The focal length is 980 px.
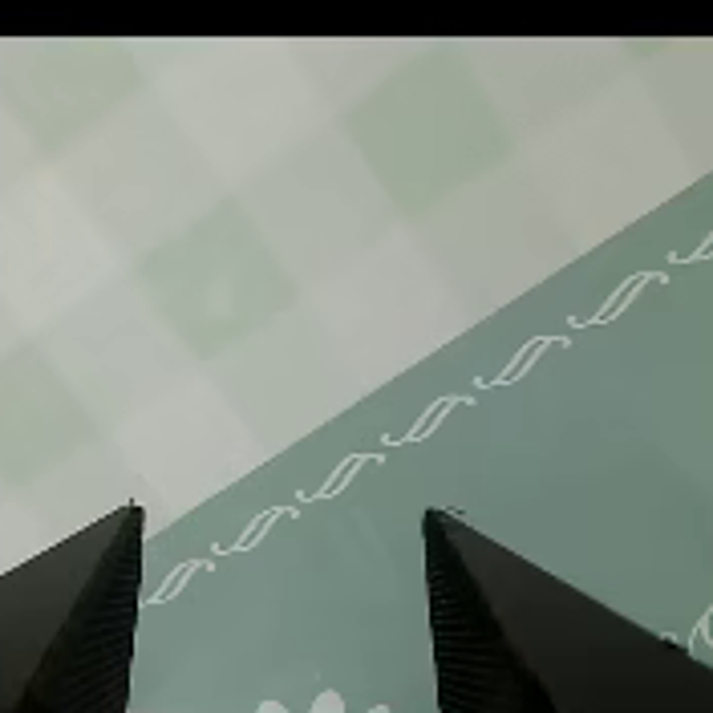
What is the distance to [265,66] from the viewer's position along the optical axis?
291mm

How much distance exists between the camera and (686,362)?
1.050 feet

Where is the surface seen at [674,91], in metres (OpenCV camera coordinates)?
(0.094, -0.079, 0.298)

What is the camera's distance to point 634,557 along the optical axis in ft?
1.102

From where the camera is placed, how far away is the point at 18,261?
11.92 inches

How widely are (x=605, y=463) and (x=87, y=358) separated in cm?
17.4

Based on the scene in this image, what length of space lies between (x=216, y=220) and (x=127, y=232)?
0.028 meters

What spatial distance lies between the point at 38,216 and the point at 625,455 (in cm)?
20.5

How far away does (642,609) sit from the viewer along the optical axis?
1.120 ft

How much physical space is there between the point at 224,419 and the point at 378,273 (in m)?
0.070

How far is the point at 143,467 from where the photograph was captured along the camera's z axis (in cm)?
32.2

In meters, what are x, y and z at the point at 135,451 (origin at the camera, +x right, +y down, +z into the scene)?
(-0.074, 0.032, 0.321)

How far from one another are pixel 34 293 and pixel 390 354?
0.116 m

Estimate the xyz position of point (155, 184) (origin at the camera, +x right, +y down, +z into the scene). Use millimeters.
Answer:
(-62, -53, 298)

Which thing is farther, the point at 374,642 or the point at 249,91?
the point at 374,642

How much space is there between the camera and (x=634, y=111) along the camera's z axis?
29.9 cm

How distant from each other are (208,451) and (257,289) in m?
0.058

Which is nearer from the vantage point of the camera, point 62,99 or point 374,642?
point 62,99

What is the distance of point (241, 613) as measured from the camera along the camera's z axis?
0.338m

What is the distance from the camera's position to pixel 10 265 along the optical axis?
30.3cm
